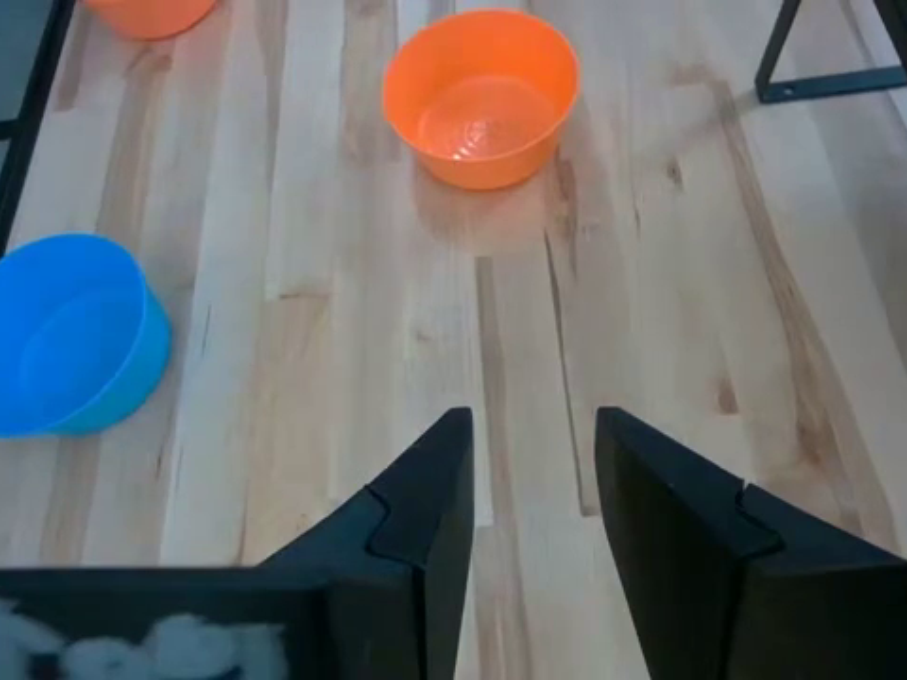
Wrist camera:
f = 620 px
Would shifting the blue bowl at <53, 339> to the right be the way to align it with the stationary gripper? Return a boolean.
True
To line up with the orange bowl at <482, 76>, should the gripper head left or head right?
left
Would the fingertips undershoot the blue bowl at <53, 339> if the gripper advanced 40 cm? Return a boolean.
False
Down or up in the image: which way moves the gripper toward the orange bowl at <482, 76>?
up
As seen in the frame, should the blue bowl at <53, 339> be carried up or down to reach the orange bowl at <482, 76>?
up
